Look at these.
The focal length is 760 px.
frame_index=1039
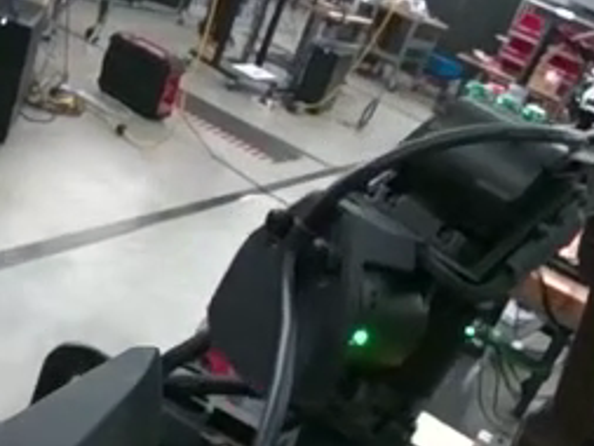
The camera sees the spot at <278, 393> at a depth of 0.27 m.
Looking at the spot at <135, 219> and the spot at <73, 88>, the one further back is the spot at <73, 88>.
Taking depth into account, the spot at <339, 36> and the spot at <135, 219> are 3.06 m apart.
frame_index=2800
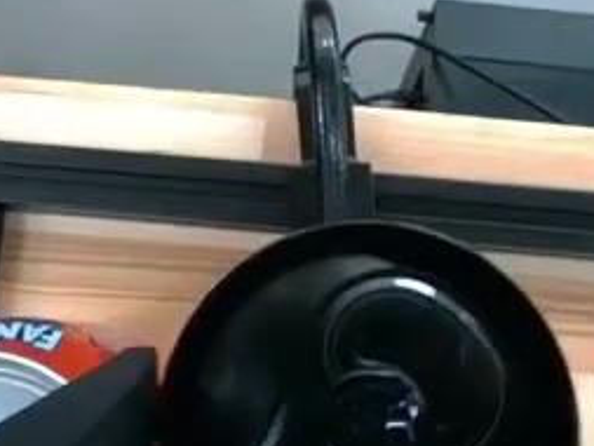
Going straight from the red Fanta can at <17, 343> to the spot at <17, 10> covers 1.12 m.
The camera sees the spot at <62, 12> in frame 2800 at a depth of 1.14 m.
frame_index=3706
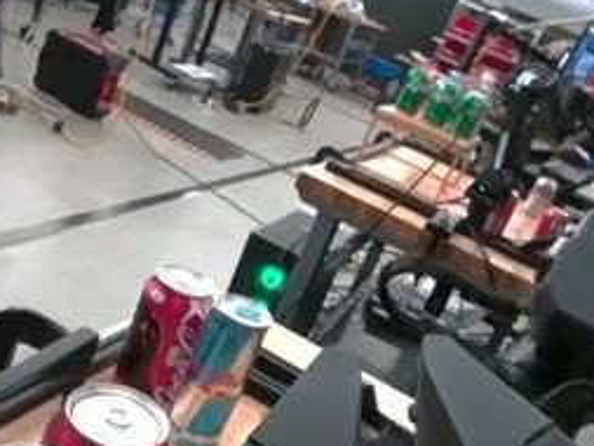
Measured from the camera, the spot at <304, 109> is 6.28 m away.
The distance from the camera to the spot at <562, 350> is 0.37 m.
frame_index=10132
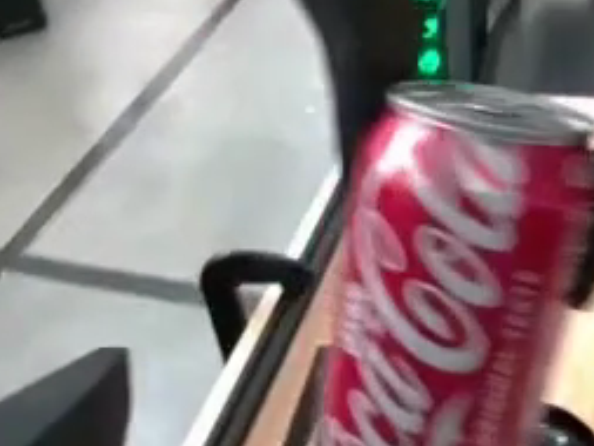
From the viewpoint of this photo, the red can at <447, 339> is 0.20 m away.
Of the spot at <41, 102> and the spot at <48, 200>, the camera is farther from the spot at <41, 102>.
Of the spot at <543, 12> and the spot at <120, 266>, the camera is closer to the spot at <120, 266>.
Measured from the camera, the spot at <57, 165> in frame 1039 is 3.77 m away.
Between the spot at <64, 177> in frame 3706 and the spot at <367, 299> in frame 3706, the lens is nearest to the spot at <367, 299> in frame 3706.
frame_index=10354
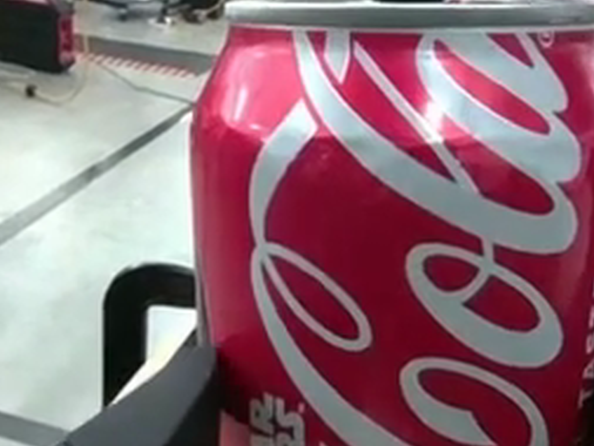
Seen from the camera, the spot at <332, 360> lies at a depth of 0.09 m.
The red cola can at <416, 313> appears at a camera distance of 0.09 m.
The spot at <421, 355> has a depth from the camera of 0.09 m.
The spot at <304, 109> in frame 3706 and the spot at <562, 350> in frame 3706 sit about 5.99 m from each other.
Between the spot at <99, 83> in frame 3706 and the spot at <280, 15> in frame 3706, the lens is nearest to the spot at <99, 83> in frame 3706.
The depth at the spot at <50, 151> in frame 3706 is 3.85 m.
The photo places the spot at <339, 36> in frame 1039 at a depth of 6.00 m.
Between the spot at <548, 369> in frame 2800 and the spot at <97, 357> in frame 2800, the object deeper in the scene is the spot at <97, 357> in frame 2800.
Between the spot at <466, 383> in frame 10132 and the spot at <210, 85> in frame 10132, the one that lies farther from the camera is the spot at <210, 85> in frame 10132.
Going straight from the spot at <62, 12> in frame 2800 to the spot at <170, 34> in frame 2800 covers 0.17 m.
